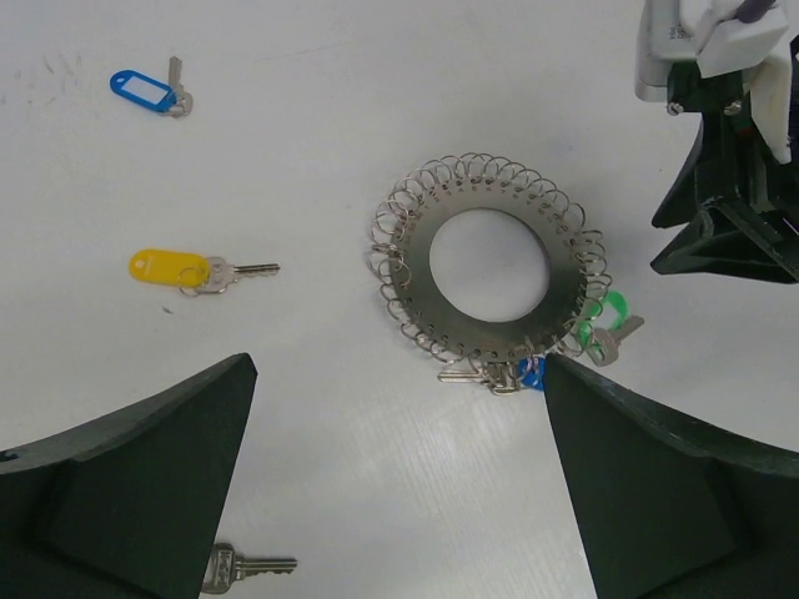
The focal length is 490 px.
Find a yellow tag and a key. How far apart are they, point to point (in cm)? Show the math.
Yellow tag: pixel (159, 267), depth ~ 30.2 cm
Key: pixel (231, 568), depth ~ 25.8 cm
Gap across the image ~ 17.4 cm
Depth gap = 30.2 - 25.8 = 4.4 cm
Distance = sqrt(gap across the image**2 + depth gap**2) = sqrt(17.4**2 + 4.4**2) = 17.9 cm
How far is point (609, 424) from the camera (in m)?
0.102
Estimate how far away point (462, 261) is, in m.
0.340
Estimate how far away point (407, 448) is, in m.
0.293
